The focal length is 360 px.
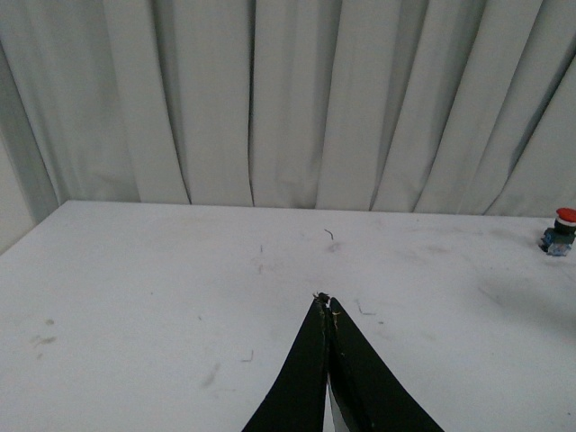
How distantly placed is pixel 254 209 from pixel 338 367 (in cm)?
62.7

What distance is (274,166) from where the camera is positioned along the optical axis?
0.640 metres

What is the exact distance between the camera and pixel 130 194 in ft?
2.285

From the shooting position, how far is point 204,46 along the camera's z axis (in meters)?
0.517

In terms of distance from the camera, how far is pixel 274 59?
1.718ft

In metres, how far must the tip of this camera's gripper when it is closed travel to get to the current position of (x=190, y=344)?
0.362

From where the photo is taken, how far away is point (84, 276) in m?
0.519

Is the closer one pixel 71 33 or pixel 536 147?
pixel 71 33

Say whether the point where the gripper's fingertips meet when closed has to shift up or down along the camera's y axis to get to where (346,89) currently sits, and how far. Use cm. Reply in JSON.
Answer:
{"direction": "up", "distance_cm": 22.1}

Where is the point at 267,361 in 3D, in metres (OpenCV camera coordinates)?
(-0.023, 0.158, 0.402)

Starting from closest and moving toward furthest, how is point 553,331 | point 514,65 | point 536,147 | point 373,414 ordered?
point 373,414, point 553,331, point 514,65, point 536,147

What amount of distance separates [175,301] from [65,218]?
322mm

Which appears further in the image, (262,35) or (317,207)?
(317,207)

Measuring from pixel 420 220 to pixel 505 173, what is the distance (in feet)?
0.550

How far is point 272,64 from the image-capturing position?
528 millimetres

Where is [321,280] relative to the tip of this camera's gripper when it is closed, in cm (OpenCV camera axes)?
(4.0, 6.6, 42.7)

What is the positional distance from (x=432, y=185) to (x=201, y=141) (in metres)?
0.421

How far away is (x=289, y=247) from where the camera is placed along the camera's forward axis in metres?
0.596

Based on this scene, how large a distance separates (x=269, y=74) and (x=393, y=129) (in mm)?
222

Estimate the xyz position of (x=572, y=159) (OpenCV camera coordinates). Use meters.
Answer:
(0.495, -0.107, 0.618)

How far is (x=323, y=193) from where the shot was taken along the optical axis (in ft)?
2.216

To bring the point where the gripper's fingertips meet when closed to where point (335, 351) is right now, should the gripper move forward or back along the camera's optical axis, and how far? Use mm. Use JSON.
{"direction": "back", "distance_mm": 24}

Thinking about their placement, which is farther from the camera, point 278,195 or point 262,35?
point 278,195

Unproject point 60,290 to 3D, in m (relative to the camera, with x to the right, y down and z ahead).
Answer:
(-0.314, 0.095, 0.491)

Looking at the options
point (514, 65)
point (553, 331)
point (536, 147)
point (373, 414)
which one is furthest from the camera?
point (536, 147)

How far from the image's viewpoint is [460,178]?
2.104 ft

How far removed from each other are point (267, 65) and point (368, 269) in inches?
13.48
